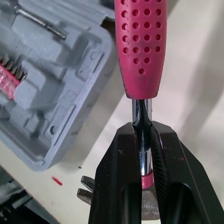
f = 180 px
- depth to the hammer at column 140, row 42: 7.4 cm.
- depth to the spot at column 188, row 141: 11.9 cm.
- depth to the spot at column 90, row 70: 13.8 cm.
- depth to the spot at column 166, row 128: 8.5 cm.
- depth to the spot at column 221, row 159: 11.0 cm.
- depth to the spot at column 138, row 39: 7.4 cm.
